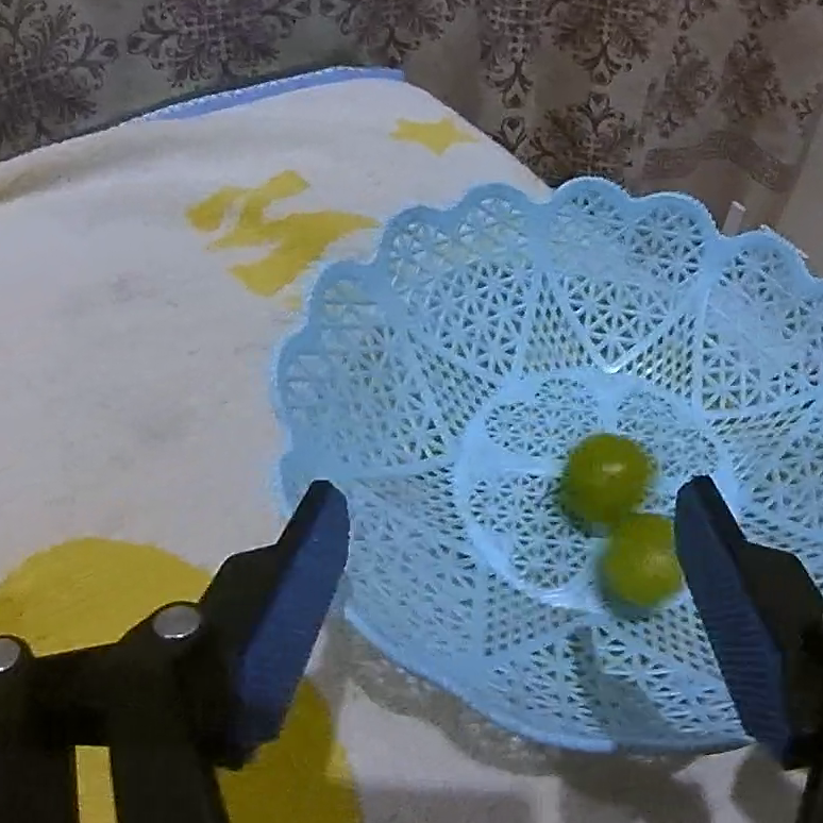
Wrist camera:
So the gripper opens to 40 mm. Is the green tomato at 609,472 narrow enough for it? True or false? true
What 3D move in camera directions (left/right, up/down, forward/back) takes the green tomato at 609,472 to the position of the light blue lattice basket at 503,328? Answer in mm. left: 35, up: 46 and forward: 56
